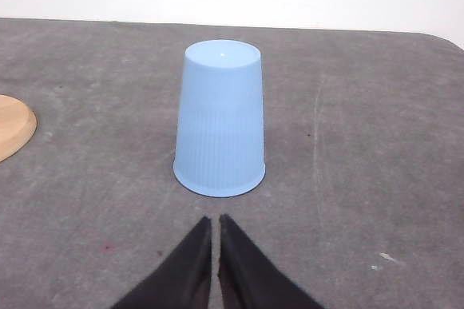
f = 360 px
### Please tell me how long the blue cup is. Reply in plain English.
Around 12.5 centimetres, longest side.

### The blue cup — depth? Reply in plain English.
It's 28.2 centimetres away.

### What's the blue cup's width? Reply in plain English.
Just about 6.7 centimetres.

